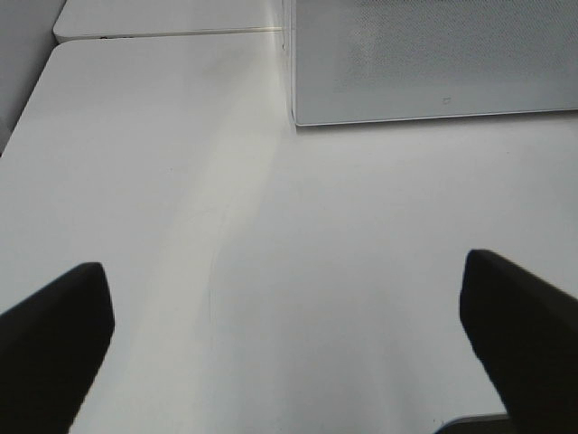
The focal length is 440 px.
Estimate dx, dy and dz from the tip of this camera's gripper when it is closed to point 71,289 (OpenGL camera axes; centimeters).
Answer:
(-4.9, 1.1, 1.9)

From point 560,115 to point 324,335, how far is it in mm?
413

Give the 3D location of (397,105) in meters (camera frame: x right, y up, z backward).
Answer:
(0.128, 0.107, -0.519)

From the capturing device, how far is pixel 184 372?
1.170 ft

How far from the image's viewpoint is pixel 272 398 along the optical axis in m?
0.34

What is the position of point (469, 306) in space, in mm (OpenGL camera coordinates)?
(48, -29, -120)

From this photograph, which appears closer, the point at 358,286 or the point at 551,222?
the point at 358,286

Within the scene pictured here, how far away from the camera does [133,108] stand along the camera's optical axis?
583 millimetres

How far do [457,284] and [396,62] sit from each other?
0.24m

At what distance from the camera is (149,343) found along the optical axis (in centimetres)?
37.3

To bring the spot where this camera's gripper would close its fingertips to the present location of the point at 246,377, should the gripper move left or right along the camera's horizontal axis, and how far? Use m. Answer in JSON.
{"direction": "left", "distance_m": 0.032}

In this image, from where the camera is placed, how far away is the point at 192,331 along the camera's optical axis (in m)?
0.38

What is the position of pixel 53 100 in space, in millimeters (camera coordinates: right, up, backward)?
(-311, 128, -599)

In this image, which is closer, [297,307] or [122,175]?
[297,307]

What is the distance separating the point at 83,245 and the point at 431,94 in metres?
0.41

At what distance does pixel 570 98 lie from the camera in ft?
1.74

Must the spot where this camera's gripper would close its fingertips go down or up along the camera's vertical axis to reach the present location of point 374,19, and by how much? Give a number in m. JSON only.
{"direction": "up", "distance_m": 0.206}

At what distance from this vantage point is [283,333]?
0.38 m

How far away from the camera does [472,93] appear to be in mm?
515

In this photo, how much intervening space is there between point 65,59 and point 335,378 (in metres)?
0.59

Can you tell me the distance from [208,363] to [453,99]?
39.0 cm

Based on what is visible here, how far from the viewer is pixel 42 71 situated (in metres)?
0.65

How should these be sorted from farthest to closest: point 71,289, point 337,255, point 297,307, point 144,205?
point 144,205, point 337,255, point 297,307, point 71,289

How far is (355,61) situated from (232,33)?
30.4 centimetres

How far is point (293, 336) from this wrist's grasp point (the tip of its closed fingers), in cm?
26.7

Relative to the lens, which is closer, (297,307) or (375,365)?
(375,365)

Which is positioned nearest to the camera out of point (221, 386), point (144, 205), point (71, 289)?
point (71, 289)
